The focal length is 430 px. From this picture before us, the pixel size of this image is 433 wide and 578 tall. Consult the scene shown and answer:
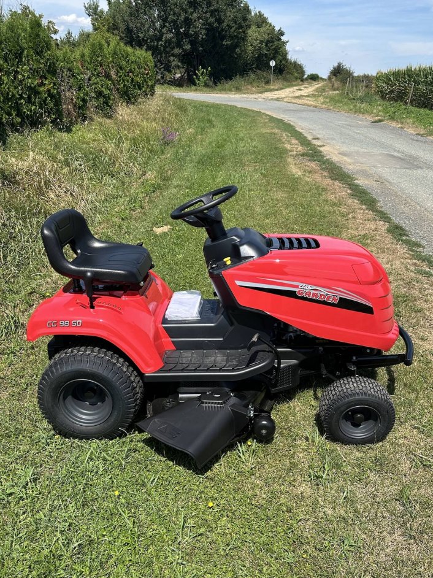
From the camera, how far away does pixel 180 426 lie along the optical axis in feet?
8.50

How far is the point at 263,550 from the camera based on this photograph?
2.22 metres

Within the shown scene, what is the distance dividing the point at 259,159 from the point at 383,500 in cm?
879

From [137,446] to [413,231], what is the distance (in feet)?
17.3

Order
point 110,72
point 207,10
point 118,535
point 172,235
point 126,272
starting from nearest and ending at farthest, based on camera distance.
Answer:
1. point 118,535
2. point 126,272
3. point 172,235
4. point 110,72
5. point 207,10

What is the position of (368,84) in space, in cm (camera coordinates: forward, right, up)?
(2711, 965, 1291)

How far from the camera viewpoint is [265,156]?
34.5 ft

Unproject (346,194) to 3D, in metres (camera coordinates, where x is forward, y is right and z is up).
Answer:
(7.93, 2.39, 1.74)

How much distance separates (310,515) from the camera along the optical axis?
2.39 m

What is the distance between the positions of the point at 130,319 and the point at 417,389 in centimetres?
221

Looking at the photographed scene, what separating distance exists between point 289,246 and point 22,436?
2156 millimetres

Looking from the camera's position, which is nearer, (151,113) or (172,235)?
(172,235)

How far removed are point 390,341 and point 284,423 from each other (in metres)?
0.91

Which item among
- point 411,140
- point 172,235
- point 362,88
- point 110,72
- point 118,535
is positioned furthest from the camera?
point 362,88

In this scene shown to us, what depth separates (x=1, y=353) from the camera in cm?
376

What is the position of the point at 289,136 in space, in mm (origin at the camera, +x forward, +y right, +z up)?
(13351, 2277, 4730)

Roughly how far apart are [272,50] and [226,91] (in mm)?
11274

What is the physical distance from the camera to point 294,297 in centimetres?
264

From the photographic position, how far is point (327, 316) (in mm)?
2663

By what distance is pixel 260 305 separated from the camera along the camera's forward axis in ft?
8.81

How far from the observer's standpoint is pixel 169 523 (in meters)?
2.35

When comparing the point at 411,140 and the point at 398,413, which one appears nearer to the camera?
the point at 398,413
